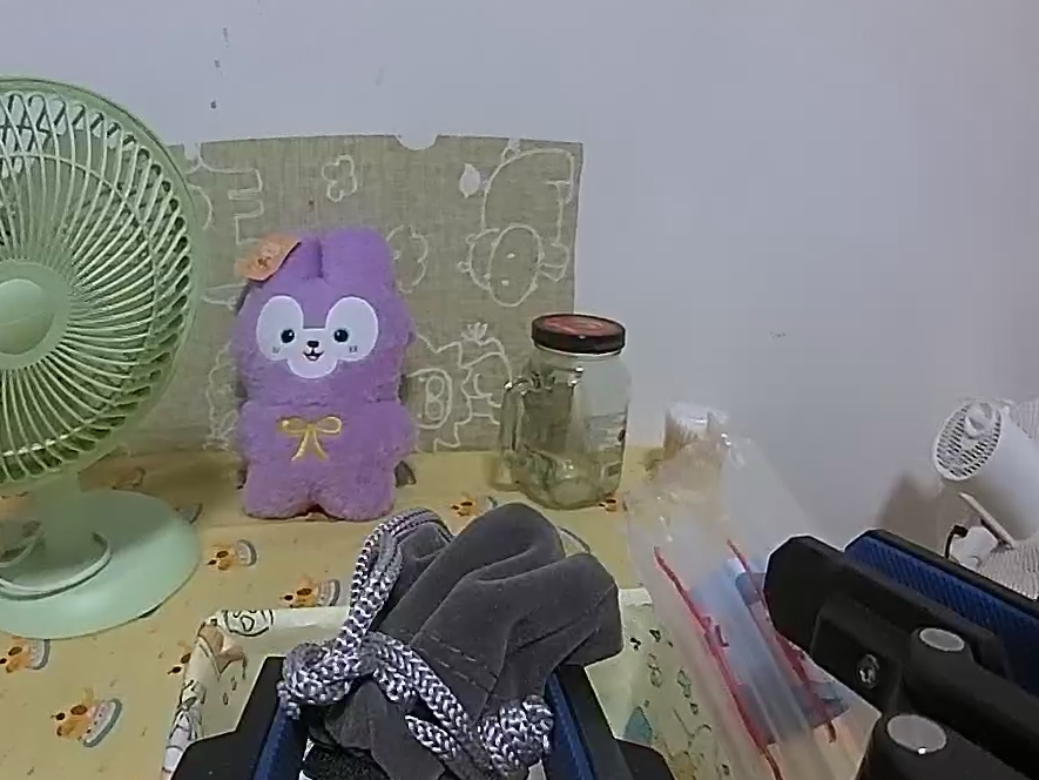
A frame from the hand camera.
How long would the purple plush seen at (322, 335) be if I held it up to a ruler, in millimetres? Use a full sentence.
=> Physically, the purple plush seen at (322, 335) is about 217 millimetres in length.
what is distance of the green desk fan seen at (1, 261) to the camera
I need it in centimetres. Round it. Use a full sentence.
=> The camera sees the green desk fan seen at (1, 261) at a depth of 28 centimetres.
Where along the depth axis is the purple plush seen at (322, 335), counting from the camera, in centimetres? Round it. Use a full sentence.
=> The purple plush seen at (322, 335) sits 52 centimetres from the camera.
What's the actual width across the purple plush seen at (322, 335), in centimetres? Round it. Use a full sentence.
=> For the purple plush seen at (322, 335), the width is 12 centimetres.
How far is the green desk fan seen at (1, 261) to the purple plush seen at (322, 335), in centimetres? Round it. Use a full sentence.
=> From the green desk fan seen at (1, 261) to the purple plush seen at (322, 335) it is 26 centimetres.
